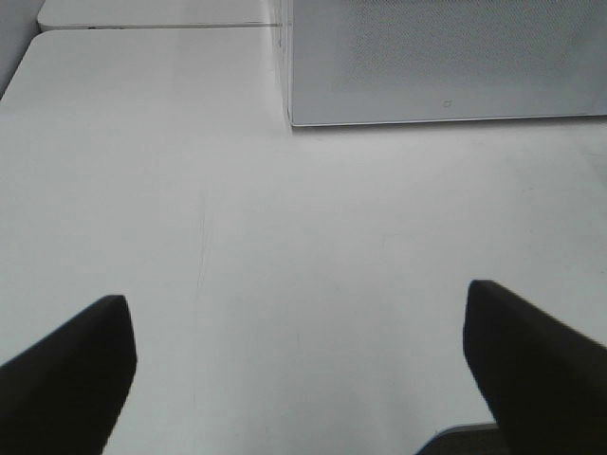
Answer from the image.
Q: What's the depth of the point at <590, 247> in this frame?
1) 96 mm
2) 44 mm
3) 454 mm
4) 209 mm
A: 3
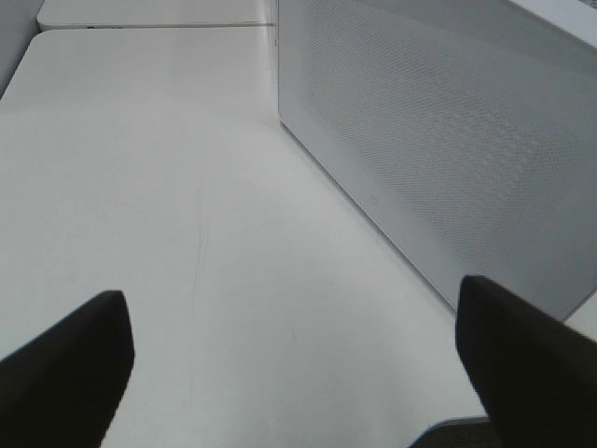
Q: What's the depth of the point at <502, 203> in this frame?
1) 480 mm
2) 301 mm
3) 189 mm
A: 2
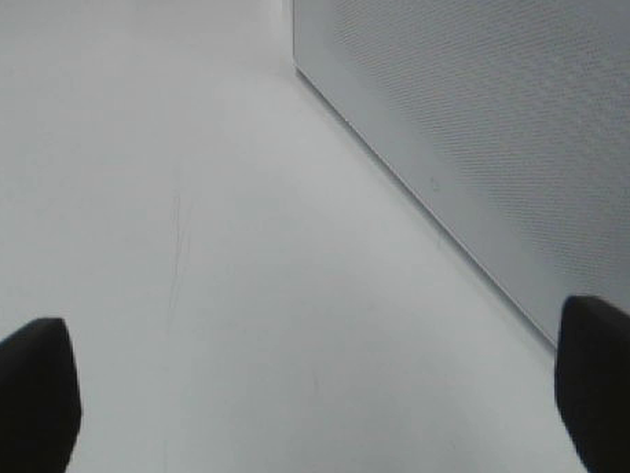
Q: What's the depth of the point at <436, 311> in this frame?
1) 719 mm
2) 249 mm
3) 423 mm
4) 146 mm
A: 3
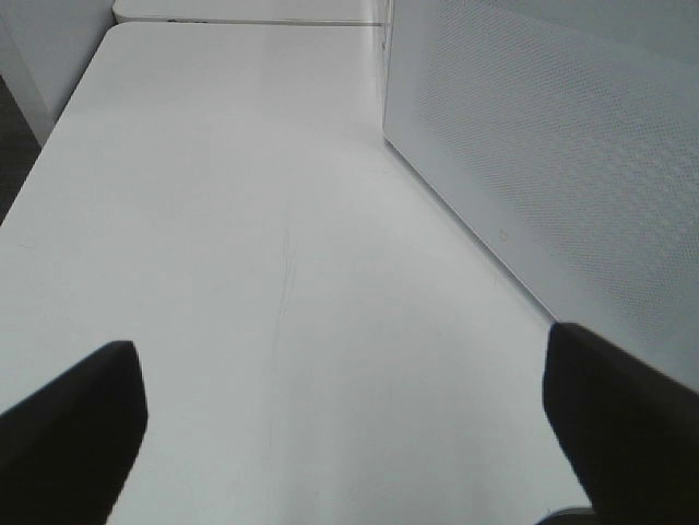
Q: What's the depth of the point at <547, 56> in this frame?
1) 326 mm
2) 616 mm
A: 1
